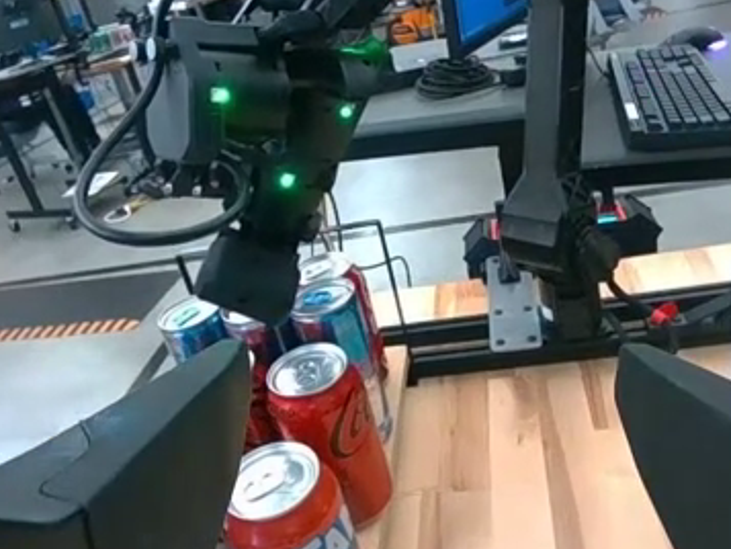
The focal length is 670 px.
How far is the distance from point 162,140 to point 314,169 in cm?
9.4

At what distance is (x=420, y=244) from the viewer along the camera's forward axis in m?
2.84

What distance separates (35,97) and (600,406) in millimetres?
4423

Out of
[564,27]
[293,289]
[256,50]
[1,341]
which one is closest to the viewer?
[256,50]

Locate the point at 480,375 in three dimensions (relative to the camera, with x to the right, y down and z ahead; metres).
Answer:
(0.112, 0.098, 0.651)

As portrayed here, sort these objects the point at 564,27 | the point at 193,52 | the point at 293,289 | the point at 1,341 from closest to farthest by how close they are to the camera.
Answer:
the point at 193,52 < the point at 293,289 < the point at 564,27 < the point at 1,341

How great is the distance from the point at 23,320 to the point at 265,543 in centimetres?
317.1

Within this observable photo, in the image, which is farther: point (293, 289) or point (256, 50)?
point (293, 289)

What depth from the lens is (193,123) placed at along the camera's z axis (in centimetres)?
34.8

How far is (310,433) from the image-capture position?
42.0cm

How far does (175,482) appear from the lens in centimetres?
7.6

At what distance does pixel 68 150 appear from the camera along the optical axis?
14.587 feet

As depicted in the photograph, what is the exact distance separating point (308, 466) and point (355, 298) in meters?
0.16

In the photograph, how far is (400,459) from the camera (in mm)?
580

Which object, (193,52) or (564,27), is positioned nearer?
(193,52)

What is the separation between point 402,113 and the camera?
101.7 cm

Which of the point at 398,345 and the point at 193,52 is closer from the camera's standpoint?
the point at 193,52

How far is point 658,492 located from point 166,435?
0.222ft

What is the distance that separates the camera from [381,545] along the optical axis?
0.48 metres

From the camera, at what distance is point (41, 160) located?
4959 mm

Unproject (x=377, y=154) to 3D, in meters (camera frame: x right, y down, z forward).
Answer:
(0.019, -0.186, 1.024)

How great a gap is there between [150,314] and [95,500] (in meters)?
2.96

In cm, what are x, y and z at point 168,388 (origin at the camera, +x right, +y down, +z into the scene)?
(-2.5, 1.5, 8.6)
